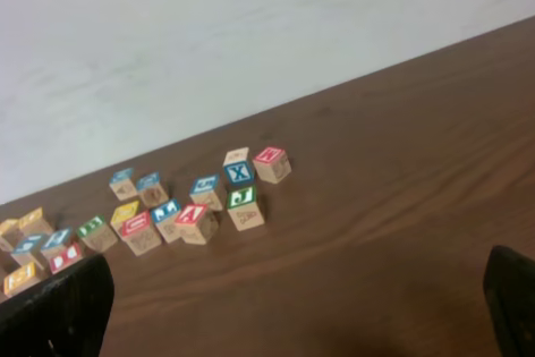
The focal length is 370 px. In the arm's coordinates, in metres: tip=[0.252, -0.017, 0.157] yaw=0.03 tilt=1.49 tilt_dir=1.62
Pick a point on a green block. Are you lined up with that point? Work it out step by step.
Green block: pixel (243, 197)
Spot straight below the gripper: below the picture
Error right in the picture: about -0.093 m
Error up in the picture: about 0.241 m
Picture right, in the arm's axes = (cos(yaw), sin(yaw)) = (cos(0.03), sin(0.03)) = (1.000, 0.030)
Picture up, in the arm's axes = (-sin(yaw), cos(yaw)) = (-0.030, 1.000)
Move = error right * picture right + error up * picture up = -0.093 * (1.000, 0.030) + 0.241 * (-0.030, 1.000) = (-0.100, 0.238) m
New position = tip + move = (0.252, -0.017) + (-0.100, 0.238) = (0.152, 0.221) m
Distance to move = sqrt((-0.100)^2 + 0.238^2) = 0.258 m
Lined up (within 0.02 m)? 0.258 >= 0.02, so no
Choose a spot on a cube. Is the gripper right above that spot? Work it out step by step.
Cube: pixel (164, 214)
Spot straight below the gripper: below the picture
Error right in the picture: about -0.184 m
Error up in the picture: about 0.247 m
Picture right, in the arm's axes = (cos(yaw), sin(yaw)) = (cos(0.03), sin(0.03)) = (1.000, 0.030)
Picture up, in the arm's axes = (-sin(yaw), cos(yaw)) = (-0.030, 1.000)
Move = error right * picture right + error up * picture up = -0.184 * (1.000, 0.030) + 0.247 * (-0.030, 1.000) = (-0.191, 0.241) m
New position = tip + move = (0.252, -0.017) + (-0.191, 0.241) = (0.061, 0.224) m
Distance to move = sqrt((-0.191)^2 + 0.241^2) = 0.308 m
Lined up (within 0.02 m)? 0.308 >= 0.02, so no
